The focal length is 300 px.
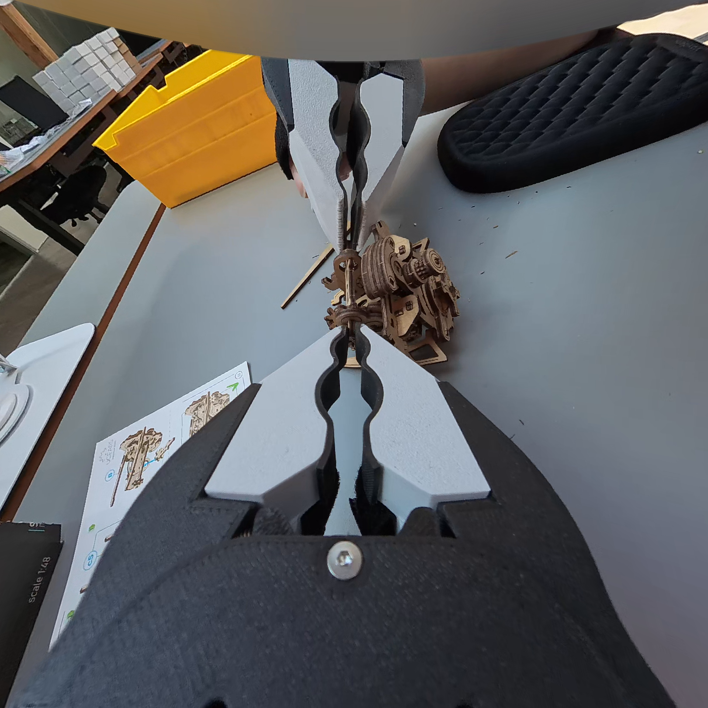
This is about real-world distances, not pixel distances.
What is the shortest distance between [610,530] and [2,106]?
21.149ft

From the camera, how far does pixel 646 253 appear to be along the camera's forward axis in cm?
16.3

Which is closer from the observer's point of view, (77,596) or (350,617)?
(350,617)

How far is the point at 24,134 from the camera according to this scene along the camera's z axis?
3827mm

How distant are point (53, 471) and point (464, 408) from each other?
326 millimetres

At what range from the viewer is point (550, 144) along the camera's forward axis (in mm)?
205

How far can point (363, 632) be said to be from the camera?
43 millimetres

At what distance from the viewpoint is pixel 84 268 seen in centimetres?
45.4

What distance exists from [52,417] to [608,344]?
440mm

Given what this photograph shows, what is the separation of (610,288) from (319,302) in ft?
0.59

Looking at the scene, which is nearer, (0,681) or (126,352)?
(0,681)

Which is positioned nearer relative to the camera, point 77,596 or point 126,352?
point 77,596

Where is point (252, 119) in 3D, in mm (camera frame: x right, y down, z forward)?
(-122, -283, 358)

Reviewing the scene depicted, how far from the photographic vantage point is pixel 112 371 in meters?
0.28

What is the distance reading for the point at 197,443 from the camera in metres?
0.08

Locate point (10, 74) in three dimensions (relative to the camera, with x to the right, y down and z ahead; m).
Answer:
(-4.390, -3.574, 3.800)

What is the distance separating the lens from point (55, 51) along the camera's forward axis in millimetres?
4148

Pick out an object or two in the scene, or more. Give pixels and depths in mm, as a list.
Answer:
- yellow bin [199,130]: 364 mm
- partly built wooden model [406,291]: 145 mm
- loose wooden stick [305,278]: 250 mm
- gear disc [346,315]: 144 mm
